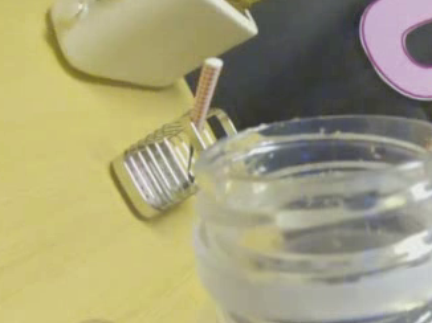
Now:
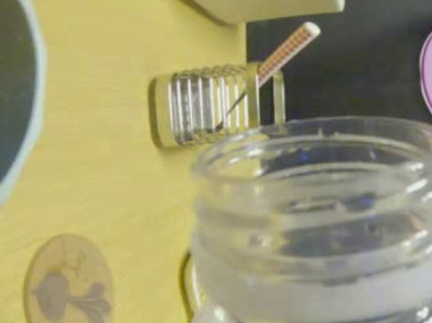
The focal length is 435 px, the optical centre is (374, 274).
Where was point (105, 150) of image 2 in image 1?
[92, 237]
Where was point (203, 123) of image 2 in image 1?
[175, 183]
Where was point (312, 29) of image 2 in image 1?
[215, 64]
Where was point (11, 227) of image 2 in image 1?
out of view
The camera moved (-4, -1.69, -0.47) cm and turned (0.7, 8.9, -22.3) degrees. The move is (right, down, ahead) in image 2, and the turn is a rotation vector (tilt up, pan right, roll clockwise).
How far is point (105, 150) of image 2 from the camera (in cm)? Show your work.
Same point in image 1: (92, 237)
Lens distortion: too large to triangulate
Depth ≈ 26.2 cm
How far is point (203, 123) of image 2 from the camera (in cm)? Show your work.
Same point in image 1: (175, 183)
Lens distortion: too large to triangulate
Depth ≈ 32.6 cm
